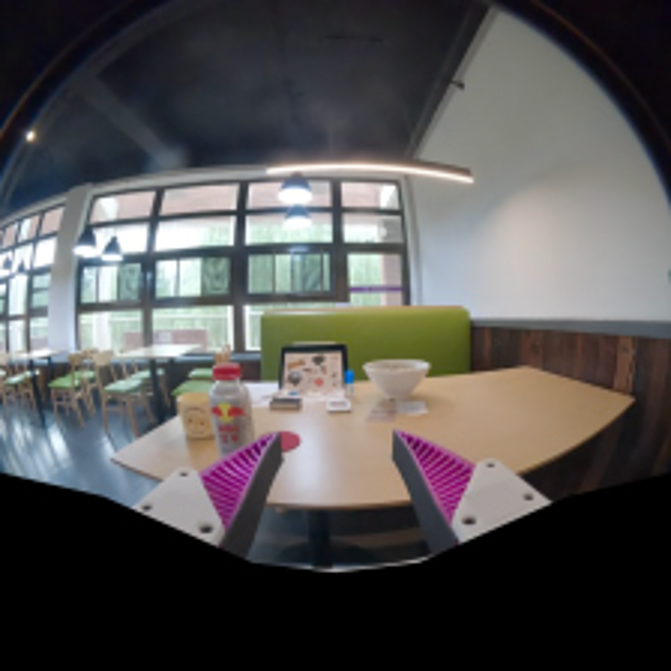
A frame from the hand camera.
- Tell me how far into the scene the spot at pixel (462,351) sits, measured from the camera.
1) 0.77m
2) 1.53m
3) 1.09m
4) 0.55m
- 2) 1.53m
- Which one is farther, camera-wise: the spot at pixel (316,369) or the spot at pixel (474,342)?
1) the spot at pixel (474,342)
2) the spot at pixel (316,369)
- 1) the spot at pixel (474,342)
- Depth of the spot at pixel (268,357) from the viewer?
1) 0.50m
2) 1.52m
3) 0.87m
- 2) 1.52m
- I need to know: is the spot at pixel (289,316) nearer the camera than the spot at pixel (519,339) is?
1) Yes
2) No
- 2) No
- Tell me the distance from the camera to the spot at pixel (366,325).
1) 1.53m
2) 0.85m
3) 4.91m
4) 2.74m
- 1) 1.53m
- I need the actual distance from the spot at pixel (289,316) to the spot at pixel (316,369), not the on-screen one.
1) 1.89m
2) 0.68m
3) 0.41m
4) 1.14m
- 2) 0.68m
